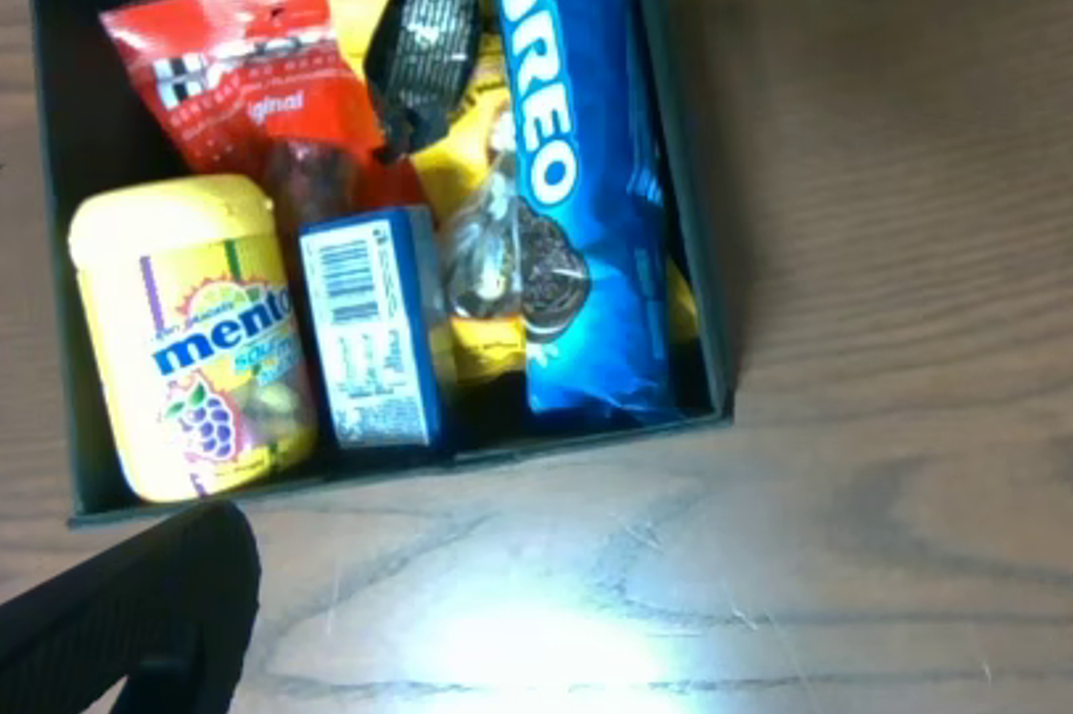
**Report the depth value at the container at x=173, y=239. A rough figure will do. Tell me briefly.**
The depth is 242 millimeters.

**Actual length of the container at x=173, y=239, please. A rough figure will do. Tell me briefly.**
About 89 millimeters, I think.

